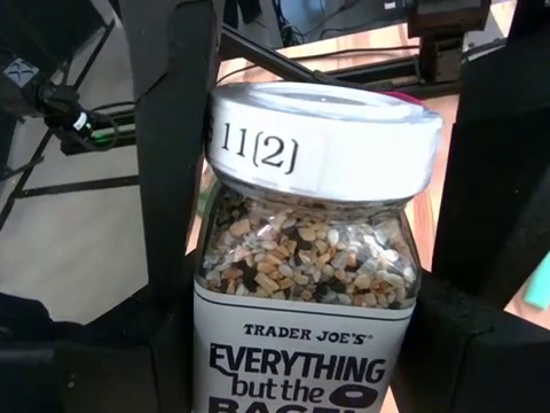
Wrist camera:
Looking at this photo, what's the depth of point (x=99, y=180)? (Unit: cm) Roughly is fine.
Roughly 191 cm
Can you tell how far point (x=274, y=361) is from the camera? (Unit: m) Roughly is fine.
Roughly 0.07 m
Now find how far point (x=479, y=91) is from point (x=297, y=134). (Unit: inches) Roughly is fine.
Roughly 3 in
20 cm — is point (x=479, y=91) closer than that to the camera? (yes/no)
Yes
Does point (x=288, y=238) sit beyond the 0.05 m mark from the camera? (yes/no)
Yes
